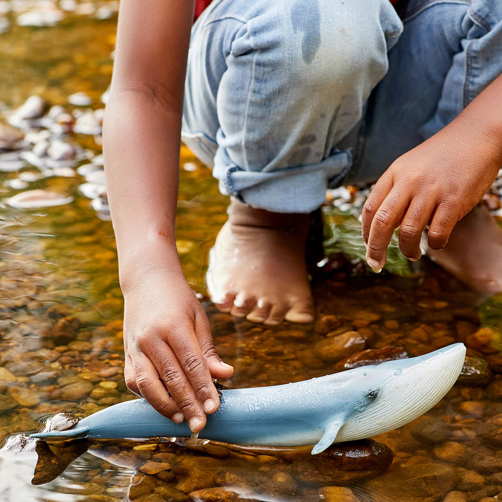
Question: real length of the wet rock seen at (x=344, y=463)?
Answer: 0.076 m

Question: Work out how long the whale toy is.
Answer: 0.308 m

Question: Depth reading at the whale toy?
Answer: 0.713 m

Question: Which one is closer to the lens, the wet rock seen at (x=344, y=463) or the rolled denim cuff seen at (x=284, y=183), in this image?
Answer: the wet rock

